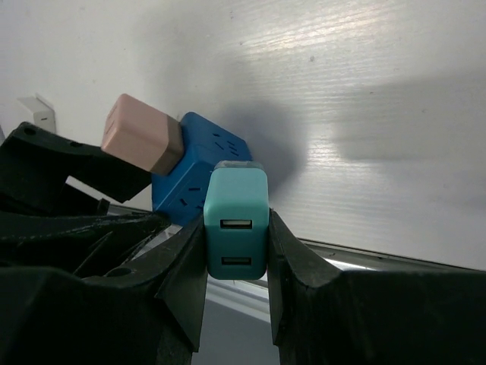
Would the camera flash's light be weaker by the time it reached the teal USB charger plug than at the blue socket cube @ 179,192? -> no
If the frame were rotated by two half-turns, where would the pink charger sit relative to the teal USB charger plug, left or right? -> left
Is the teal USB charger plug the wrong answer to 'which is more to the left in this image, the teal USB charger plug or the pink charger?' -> yes
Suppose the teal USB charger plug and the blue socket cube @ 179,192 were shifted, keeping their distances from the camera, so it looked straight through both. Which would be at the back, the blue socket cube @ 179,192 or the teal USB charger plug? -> the blue socket cube
